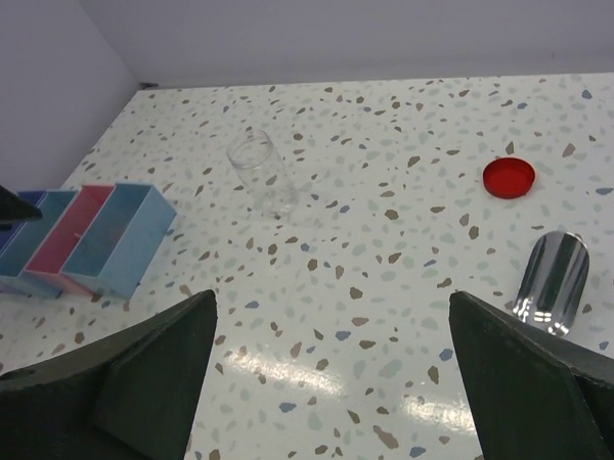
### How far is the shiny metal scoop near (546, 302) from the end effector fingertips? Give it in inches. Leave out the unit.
13.2

